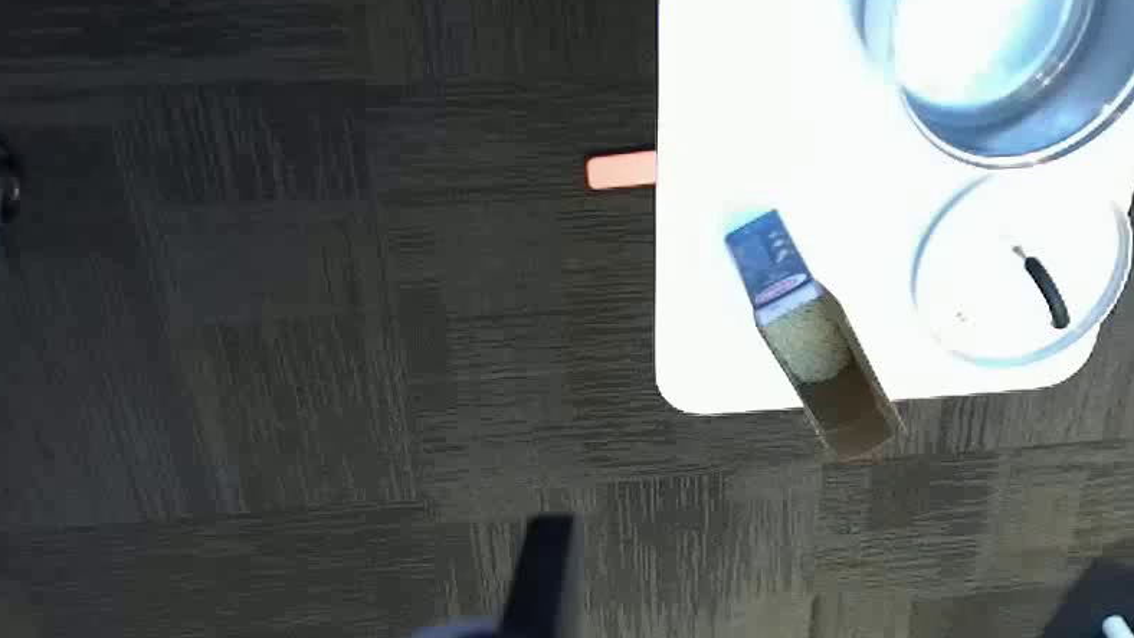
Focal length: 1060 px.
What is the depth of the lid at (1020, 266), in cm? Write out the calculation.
Actual span ≈ 14.9 cm
Endpoints: (968, 359), (1070, 180)
Span in pixels = √((1070 − 968)² + (359 − 180)²) = 206 px
Distance = focal length × actual span / span in pixels = 1060 × 14.9 / 206 = 76.7 cm
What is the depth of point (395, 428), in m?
1.512
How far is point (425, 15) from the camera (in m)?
1.238
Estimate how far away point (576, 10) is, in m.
1.258
